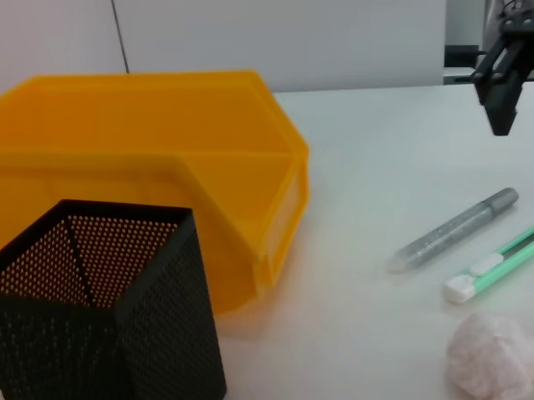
Q: The glue stick width? Answer in a sentence.
A: Side to side, the width of the glue stick is about 0.016 meters.
Q: What's the z-distance of the knife from the camera? Answer in a sentence.
A: Looking through the camera, the knife is about 0.367 meters away.
Q: Which is further into the scene, the paper ball or the pen holder? Answer in a sentence.
A: Looking at the paper ball and the pen holder, the one further back is the paper ball.
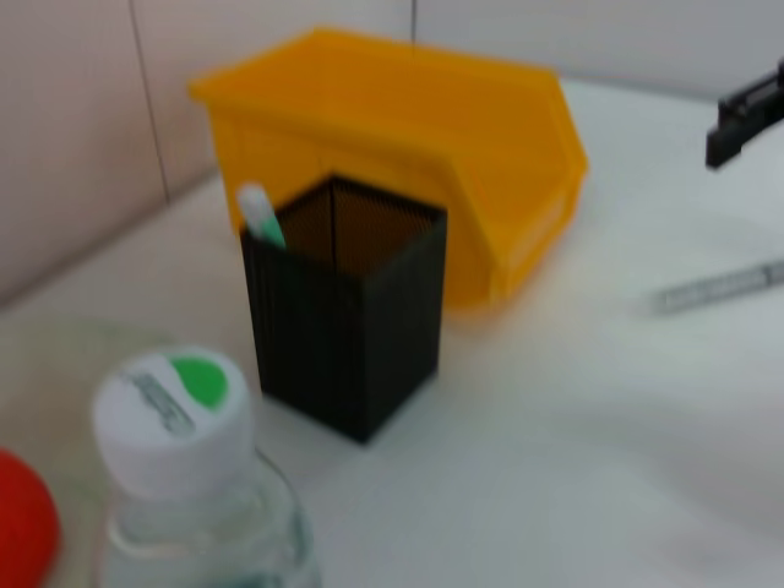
Q: The pen holder width? Answer in a sentence.
A: Side to side, the width of the pen holder is about 0.097 meters.
Q: What's the z-distance of the art knife from the camera? Answer in a sentence.
A: Looking through the camera, the art knife is about 0.470 meters away.
Q: Which is further into the scene, the yellow bin or the pen holder? Answer in a sentence.
A: Looking at the yellow bin and the pen holder, the one further back is the yellow bin.
